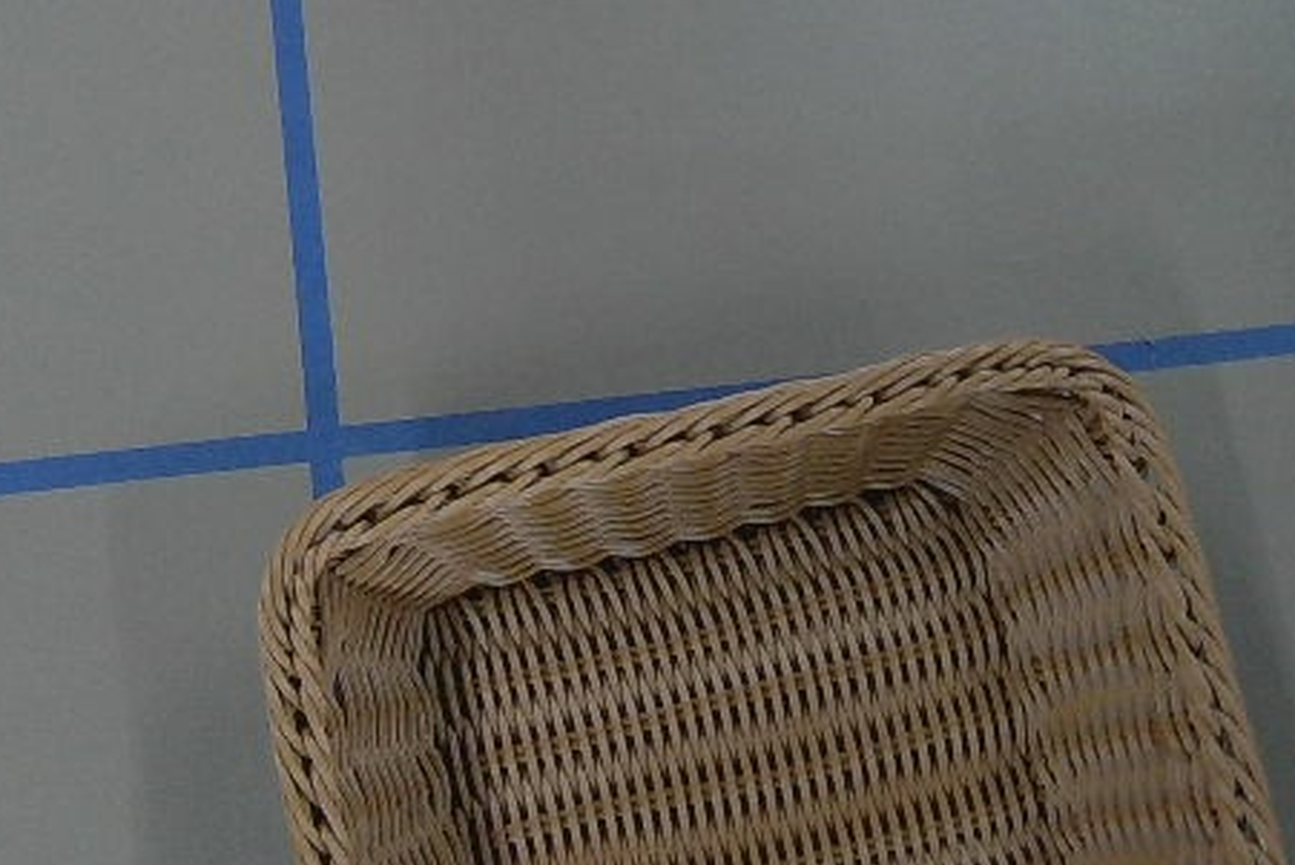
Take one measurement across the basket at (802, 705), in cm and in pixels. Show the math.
Physical size: about 24.7 cm
Edge pixels: (296, 846), (1234, 672)
Apparent size = sqrt((1234 - 296)^2 + (846 - 672)^2) = 954 px
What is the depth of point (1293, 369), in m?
0.44
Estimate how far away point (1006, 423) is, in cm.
37.9
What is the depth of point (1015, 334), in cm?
43.9
